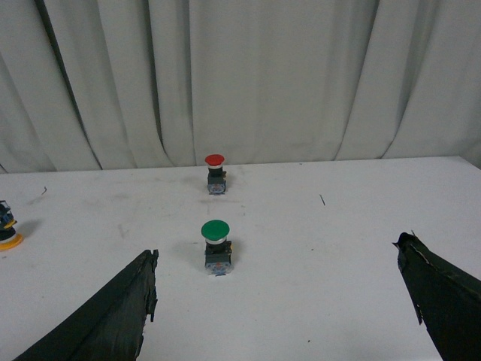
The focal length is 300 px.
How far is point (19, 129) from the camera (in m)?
0.656
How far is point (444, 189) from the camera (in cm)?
60.9
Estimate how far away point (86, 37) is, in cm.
53.6
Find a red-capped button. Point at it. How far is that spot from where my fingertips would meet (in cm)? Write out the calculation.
Where the fingertips would meet: at (264, 251), depth ≈ 10.0 cm
Red-capped button: at (214, 159), depth ≈ 58.5 cm
Ahead = object depth − fingertip depth = 58.5 − 10.0 = 48.5 cm
Right of the fingertips ≈ -5.9 cm
Down from the fingertips ≈ -7.0 cm
Total distance = √(ahead² + right² + down²) = √(48.5² + (-5.9)² + (-7.0)²) = 49.4 cm
